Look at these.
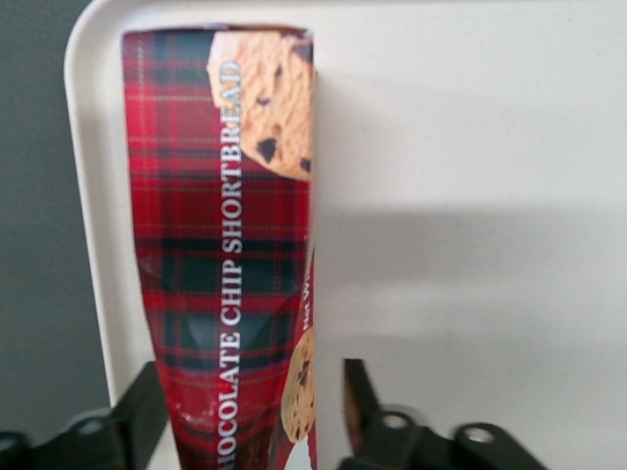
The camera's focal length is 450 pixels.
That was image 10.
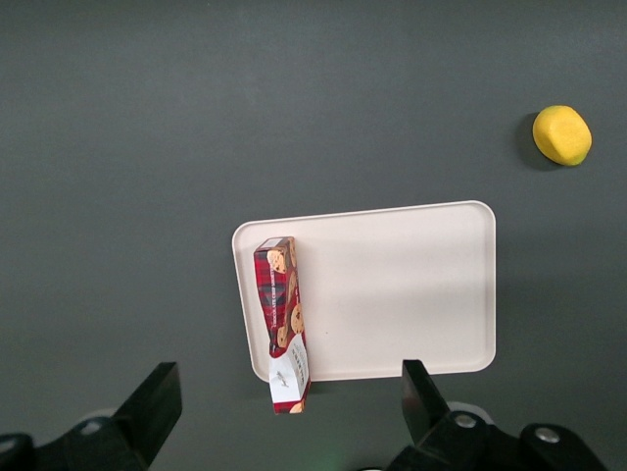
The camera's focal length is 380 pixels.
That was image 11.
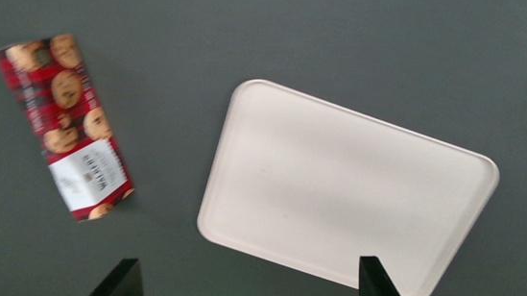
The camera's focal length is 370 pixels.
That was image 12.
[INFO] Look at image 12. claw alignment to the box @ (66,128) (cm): left by 26, up by 1
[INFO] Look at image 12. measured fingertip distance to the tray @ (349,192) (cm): 40
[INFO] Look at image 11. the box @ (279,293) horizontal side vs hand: left
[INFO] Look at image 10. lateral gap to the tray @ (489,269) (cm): right by 10
